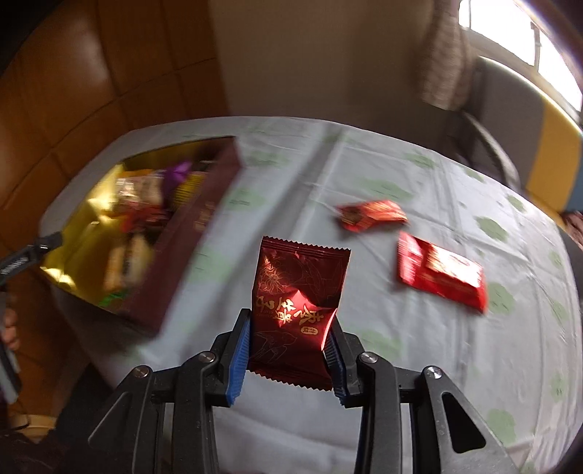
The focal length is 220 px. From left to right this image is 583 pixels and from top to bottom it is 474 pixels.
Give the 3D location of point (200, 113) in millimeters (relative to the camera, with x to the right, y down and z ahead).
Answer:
(-526, -860, 1099)

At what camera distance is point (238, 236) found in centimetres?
23.5

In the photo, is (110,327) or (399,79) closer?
(110,327)

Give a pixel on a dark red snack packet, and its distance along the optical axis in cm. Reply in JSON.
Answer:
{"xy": [297, 306], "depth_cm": 10.3}

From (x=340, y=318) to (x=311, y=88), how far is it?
131.9cm

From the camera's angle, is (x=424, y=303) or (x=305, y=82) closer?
(x=424, y=303)

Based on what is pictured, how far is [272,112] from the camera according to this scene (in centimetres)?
124.4

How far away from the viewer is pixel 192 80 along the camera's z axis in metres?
0.91

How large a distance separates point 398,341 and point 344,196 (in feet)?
0.58

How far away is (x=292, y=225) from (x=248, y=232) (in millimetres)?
47

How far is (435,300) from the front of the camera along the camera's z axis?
17.6 cm

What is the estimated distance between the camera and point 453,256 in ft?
0.61

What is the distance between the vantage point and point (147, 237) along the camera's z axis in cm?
23.3

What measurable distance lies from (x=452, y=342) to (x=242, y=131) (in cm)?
47.7

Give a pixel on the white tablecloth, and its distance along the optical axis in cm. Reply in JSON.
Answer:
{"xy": [401, 361], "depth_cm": 14.8}

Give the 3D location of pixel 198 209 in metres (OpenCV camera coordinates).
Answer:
(-0.090, -0.047, 0.215)

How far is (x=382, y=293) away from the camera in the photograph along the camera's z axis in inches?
7.32

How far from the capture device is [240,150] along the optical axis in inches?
13.64

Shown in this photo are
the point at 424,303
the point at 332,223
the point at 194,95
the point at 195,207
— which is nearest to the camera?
the point at 424,303
